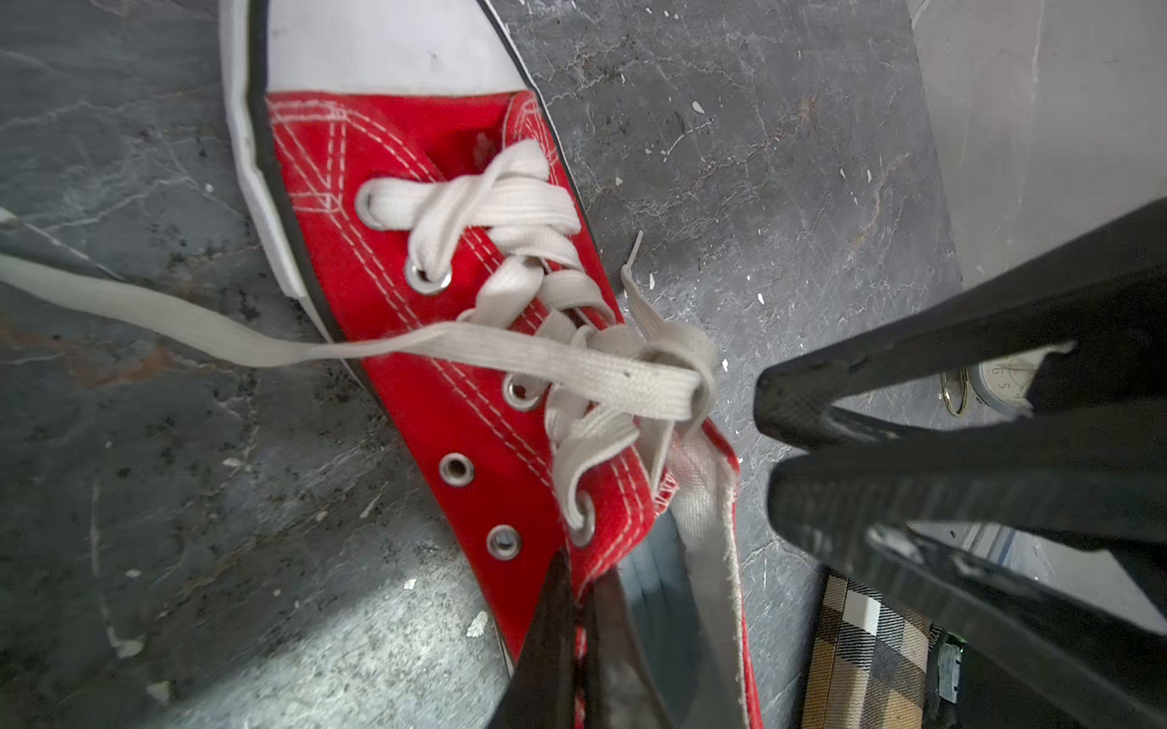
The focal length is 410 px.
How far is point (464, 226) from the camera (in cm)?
9.1
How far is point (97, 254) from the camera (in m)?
0.095
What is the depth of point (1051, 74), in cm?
40.6
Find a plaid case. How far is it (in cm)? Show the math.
Location: (869, 659)
Endpoints: (813, 649), (926, 665)
Size in pixels = √((926 - 813)² + (665 - 649)²) = 114 px
Real size ≈ 6.1 cm
Depth = focal length × real size / size in pixels = 410 × 6.1 / 114 = 21.9 cm
